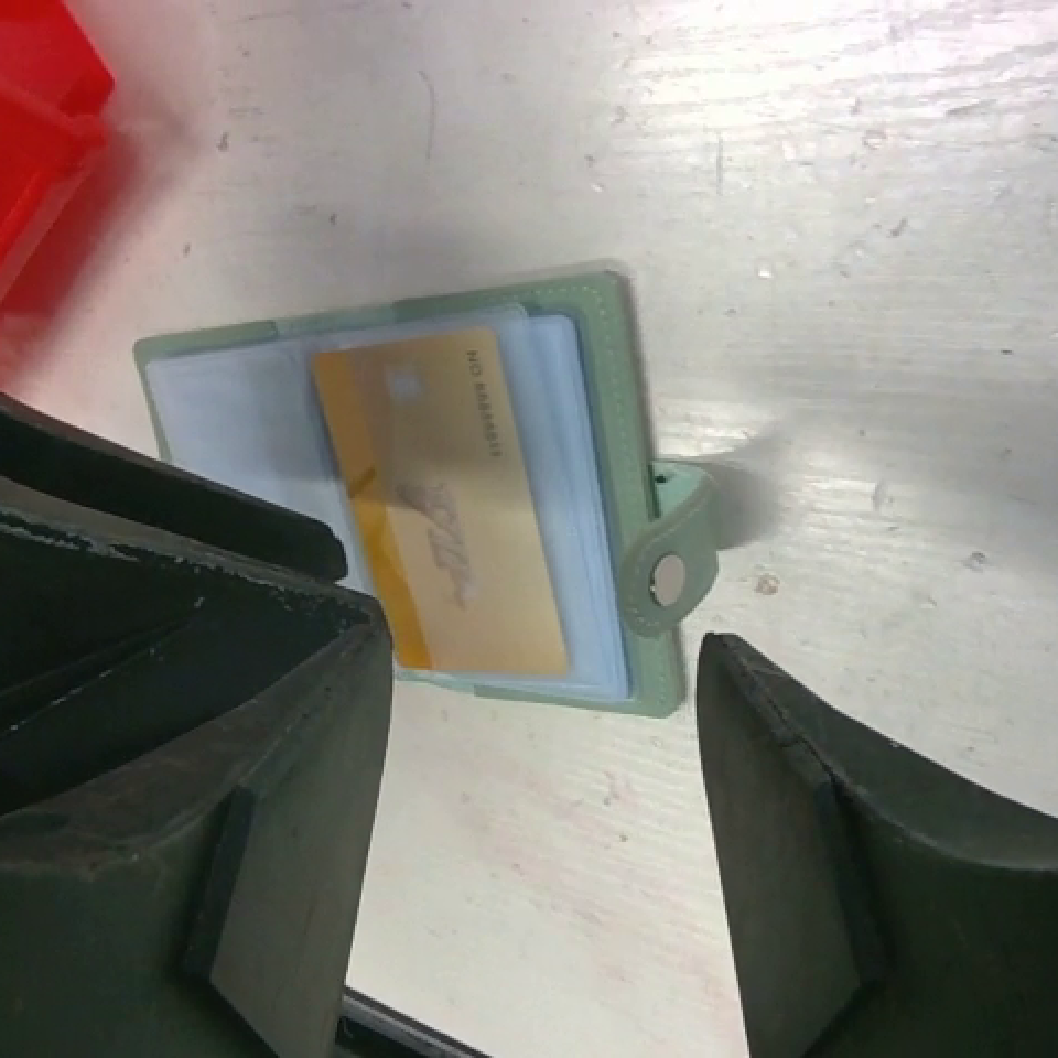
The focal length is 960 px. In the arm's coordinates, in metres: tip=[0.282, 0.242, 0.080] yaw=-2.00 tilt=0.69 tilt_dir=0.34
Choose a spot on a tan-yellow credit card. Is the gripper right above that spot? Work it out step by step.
Tan-yellow credit card: pixel (413, 395)
Spot straight below the gripper: (656, 545)
Gap right in the image ~ -0.072 m
Gap up in the image ~ 0.015 m
Image right, in the arm's axes = (cos(yaw), sin(yaw)) = (cos(-2.00), sin(-2.00)) = (-0.416, -0.909)
Image up, in the arm's axes = (-sin(yaw), cos(yaw)) = (0.909, -0.416)
Move = gap right * image right + gap up * image up = -0.072 * (-0.416, -0.909) + 0.015 * (0.909, -0.416) = (0.044, 0.059) m
New position = tip + move = (0.282, 0.242) + (0.044, 0.059) = (0.326, 0.301) m
Distance to move = sqrt(0.044**2 + 0.059**2) = 0.074 m
Lined up (within 0.02 m)? 0.074 >= 0.02, so no
